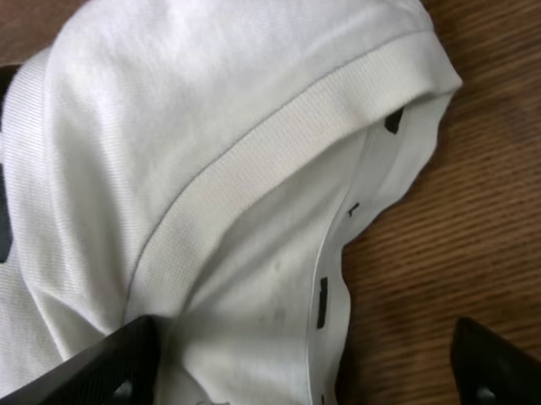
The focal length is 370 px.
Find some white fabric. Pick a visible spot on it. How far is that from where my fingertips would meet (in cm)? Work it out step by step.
Where the fingertips would meet: pixel (303, 336), depth: about 9.5 cm
White fabric: pixel (199, 145), depth: about 9.3 cm
Forward = object depth - fingertip depth = 9.3 - 9.5 = -0.2 cm
Right of the fingertips: about -2.6 cm
Down from the fingertips: about -4.9 cm
Total distance = sqrt(forward^2 + right^2 + down^2) = sqrt((-0.2)^2 + (-2.6)^2 + (-4.9)^2) = 5.6 cm
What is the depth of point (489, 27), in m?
0.109
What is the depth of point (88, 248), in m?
0.093
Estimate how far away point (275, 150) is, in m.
0.090
